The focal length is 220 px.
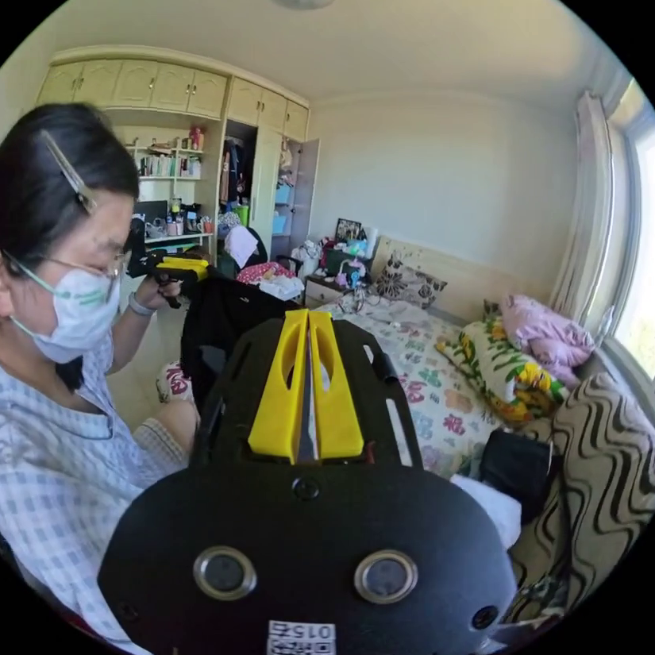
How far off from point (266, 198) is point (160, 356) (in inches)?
85.26

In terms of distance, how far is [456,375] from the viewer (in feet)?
4.051

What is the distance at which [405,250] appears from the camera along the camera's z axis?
2.132 meters

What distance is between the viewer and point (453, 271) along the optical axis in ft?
6.235

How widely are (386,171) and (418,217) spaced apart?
0.626 m

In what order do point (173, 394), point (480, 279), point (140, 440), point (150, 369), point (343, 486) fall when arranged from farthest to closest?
point (480, 279)
point (150, 369)
point (173, 394)
point (140, 440)
point (343, 486)

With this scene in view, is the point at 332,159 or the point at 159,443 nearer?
the point at 159,443

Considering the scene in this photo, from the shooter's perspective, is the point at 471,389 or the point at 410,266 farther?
the point at 410,266

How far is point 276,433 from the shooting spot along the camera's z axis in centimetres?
6.2

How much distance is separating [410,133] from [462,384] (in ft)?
7.709

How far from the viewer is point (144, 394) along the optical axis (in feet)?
4.072

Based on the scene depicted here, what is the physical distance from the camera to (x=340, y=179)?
233.4 cm

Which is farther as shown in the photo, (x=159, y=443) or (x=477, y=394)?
(x=477, y=394)

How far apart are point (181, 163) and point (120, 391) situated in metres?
2.455

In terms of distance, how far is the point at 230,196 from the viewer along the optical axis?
2111 mm

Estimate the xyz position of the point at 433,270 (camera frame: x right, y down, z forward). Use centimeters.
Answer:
(104.3, -54.6, 201.2)

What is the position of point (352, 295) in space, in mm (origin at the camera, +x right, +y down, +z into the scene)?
(247, -304, 2118)

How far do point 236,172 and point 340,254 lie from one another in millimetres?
1542

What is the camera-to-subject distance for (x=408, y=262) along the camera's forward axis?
2133 mm

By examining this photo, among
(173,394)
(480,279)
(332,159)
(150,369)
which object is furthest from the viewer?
(332,159)

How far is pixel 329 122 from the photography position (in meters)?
2.115

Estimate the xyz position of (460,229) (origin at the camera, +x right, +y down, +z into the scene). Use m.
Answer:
(1.265, -0.900, 1.771)

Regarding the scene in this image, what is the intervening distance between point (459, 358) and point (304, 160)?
116.78 inches
